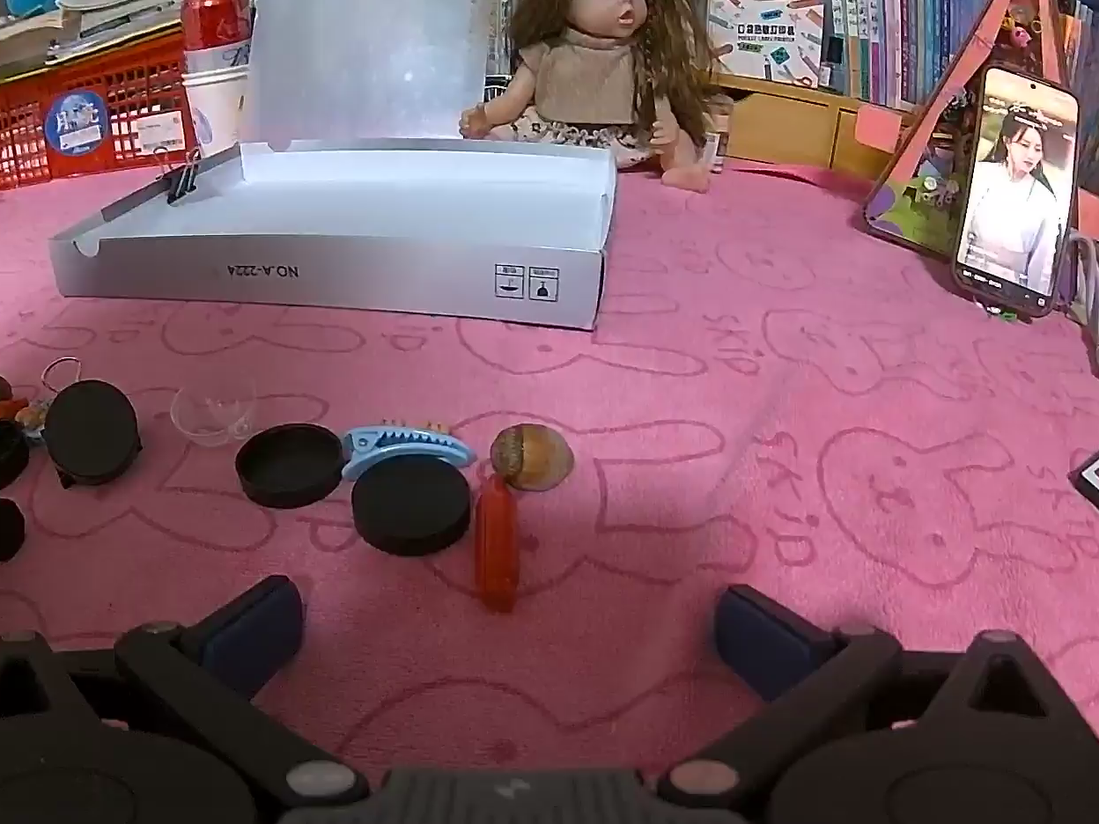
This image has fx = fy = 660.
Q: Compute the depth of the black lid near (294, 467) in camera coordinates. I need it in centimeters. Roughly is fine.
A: 20 cm
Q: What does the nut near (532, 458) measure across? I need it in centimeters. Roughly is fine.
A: 3 cm
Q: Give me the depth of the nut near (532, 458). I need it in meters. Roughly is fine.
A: 0.19 m
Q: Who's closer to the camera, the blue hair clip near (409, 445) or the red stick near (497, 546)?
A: The red stick
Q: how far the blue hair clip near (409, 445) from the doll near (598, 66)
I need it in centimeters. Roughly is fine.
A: 44 cm
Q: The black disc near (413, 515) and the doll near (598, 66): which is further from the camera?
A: The doll
